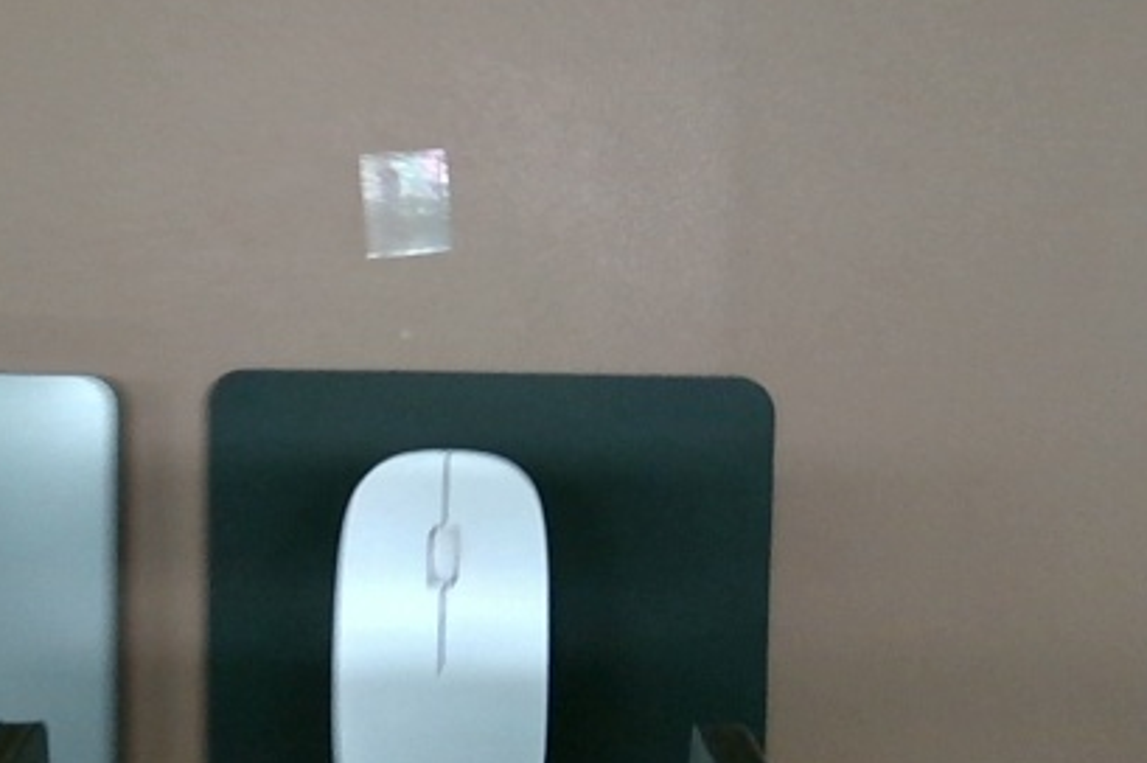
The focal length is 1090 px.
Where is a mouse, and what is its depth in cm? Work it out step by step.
Position in the image: (441, 587)
Endpoints: (332, 653), (548, 653)
Span in the image = 548 − 332 = 216 px
Real span ≈ 5.9 cm
Distance from the camera = focal length × real span ÷ span in the image = 1090 × 5.9 ÷ 216 = 29.8 cm
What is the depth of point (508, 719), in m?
0.295
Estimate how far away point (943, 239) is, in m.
0.309
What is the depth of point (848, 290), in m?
0.310
